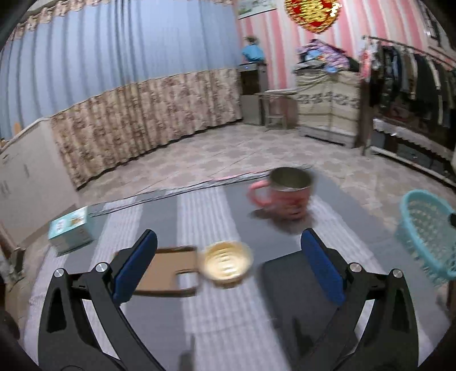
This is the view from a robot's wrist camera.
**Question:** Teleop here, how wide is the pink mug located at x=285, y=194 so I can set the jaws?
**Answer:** around 94 mm

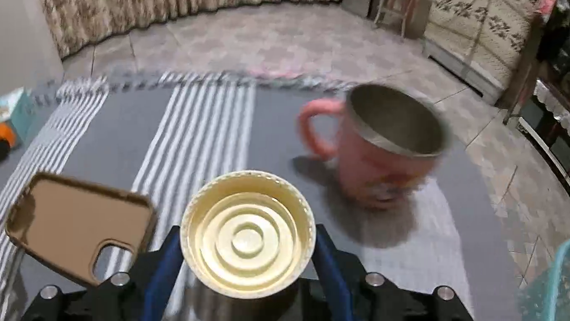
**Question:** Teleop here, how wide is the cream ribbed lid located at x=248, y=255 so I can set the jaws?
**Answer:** around 58 mm

